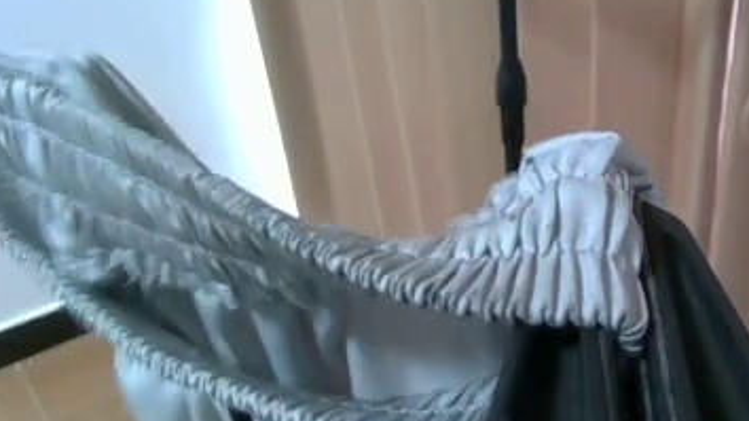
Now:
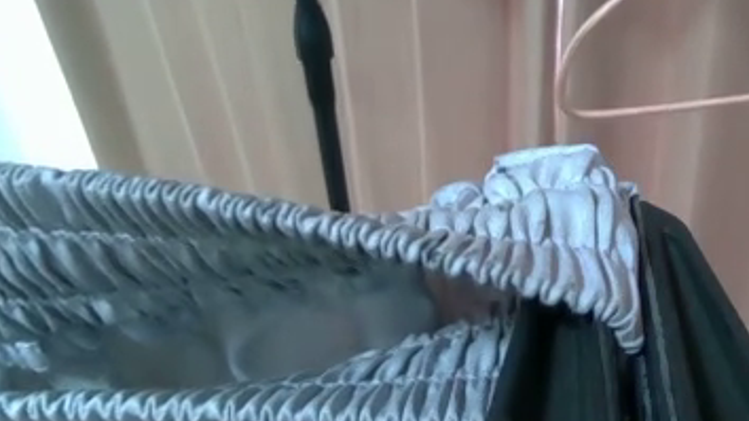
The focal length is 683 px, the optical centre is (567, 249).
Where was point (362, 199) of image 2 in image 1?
hidden
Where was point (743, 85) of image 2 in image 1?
out of view
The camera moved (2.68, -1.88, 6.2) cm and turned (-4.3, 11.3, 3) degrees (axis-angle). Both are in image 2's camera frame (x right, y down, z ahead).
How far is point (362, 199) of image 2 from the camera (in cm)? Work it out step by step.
Match in image 1: hidden, so can't triangulate
Estimated depth ≈ 106.7 cm
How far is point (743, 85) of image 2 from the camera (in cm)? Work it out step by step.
Match in image 1: out of view, so can't triangulate
Estimated depth ≈ 71.6 cm
